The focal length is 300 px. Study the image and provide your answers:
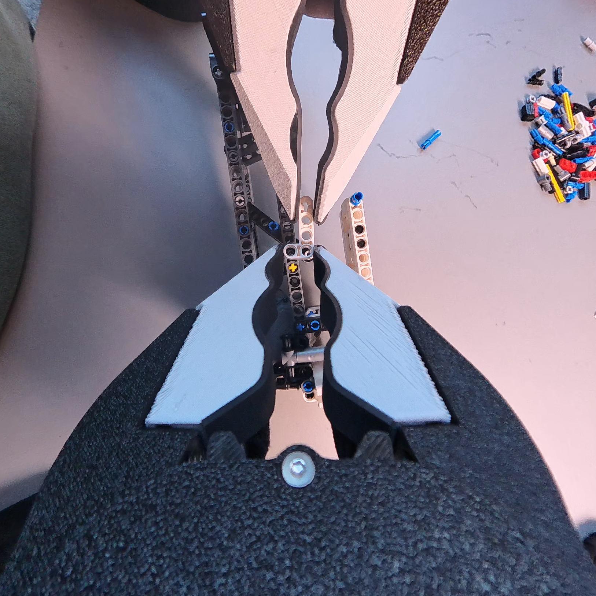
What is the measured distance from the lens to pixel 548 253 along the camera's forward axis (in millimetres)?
271

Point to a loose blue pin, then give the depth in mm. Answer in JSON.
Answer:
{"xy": [430, 139], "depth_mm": 247}

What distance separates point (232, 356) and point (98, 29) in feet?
0.908

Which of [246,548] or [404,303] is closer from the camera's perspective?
[246,548]

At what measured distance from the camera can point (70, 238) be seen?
195mm

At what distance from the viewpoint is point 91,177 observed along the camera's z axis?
200 millimetres

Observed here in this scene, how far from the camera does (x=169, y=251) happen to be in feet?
0.680

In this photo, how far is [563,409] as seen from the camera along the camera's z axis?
0.863ft

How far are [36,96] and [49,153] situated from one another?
0.124 feet

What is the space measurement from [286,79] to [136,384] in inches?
4.39

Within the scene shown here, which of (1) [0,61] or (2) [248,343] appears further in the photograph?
(1) [0,61]

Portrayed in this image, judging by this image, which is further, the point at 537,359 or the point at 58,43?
the point at 537,359

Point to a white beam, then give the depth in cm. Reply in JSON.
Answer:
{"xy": [306, 223], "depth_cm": 15.1}

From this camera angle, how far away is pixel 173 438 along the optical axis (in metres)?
0.062

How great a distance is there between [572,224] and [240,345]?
1.163ft

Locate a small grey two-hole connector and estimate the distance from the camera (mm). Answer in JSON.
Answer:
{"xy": [297, 251], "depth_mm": 146}

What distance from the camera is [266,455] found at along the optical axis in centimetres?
21.3

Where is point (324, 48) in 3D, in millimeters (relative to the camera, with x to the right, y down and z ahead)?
(22, -214, 239)

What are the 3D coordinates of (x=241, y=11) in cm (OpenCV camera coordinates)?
(-1.9, -9.6, 9.3)

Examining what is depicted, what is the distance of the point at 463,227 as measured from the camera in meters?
0.255
